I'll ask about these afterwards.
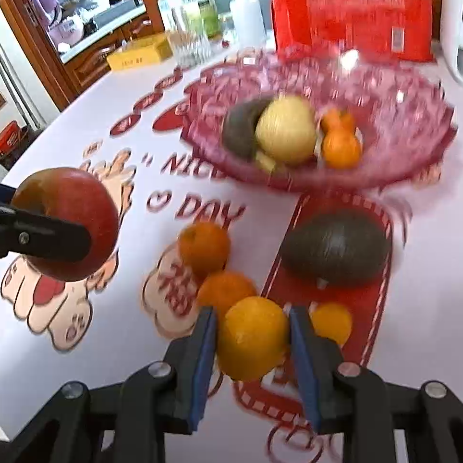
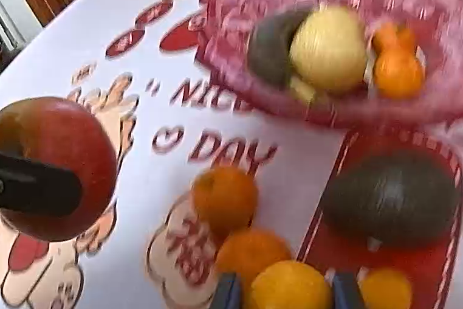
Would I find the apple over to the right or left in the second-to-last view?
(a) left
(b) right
(a)
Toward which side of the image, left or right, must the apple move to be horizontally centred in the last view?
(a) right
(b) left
(a)
